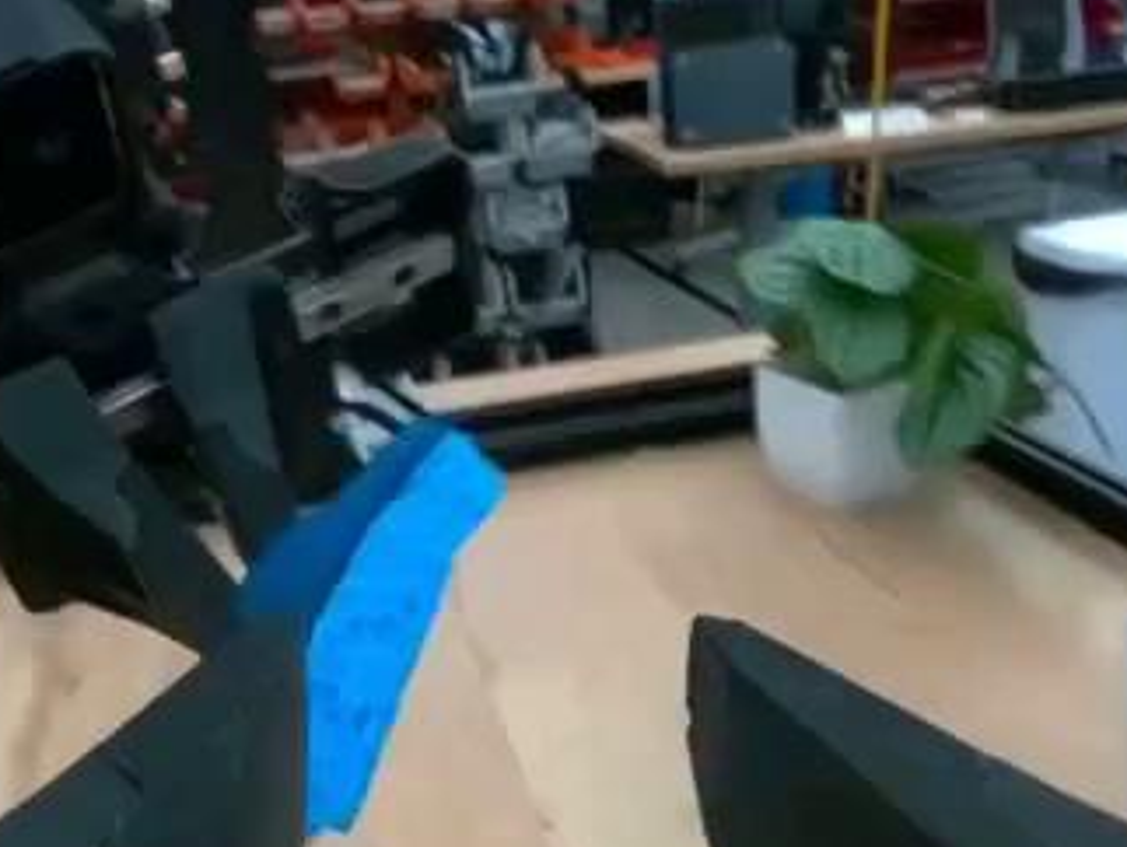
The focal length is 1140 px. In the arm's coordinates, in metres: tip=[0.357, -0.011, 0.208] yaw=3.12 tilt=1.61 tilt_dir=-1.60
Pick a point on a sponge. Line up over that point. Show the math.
Sponge: at (369, 607)
Where the gripper would land: below the picture
Offset right in the picture ≈ -0.016 m
Offset up in the picture ≈ 0.040 m
Picture right, in the arm's axes = (cos(yaw), sin(yaw)) = (cos(3.12), sin(3.12)) = (-1.000, 0.022)
Picture up, in the arm's axes = (-sin(yaw), cos(yaw)) = (-0.022, -1.000)
Move = offset right · picture right + offset up · picture up = -0.016 · (-1.000, 0.022) + 0.040 · (-0.022, -1.000) = (0.015, -0.040) m
Goal = tip + move = (0.357, -0.011) + (0.015, -0.040) = (0.372, -0.051) m
Length of the move = √(0.015² + (-0.040)²) = 0.043 m
Lined up already (within 0.02 m)? 0.043 ≥ 0.02, so no
